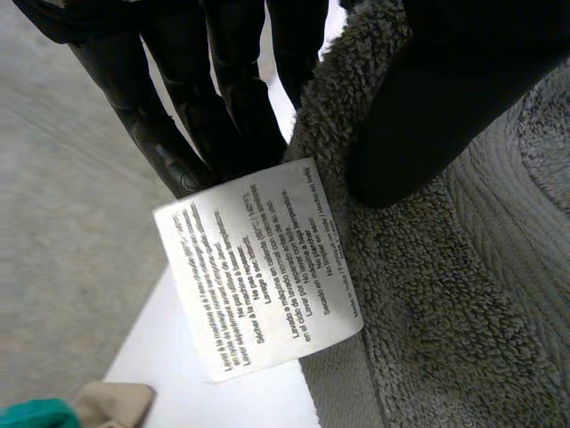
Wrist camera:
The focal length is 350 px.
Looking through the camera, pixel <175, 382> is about 38.3 centimeters away.
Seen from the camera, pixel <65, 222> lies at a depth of 56.6 centimeters.
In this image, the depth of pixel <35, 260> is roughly 54.3 centimeters.
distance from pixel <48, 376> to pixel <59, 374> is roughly 1.4 centimeters
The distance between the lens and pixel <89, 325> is 58.4 centimeters.
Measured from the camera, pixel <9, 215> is 52.5 centimeters away.
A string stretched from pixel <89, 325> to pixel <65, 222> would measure 17.6 centimeters.
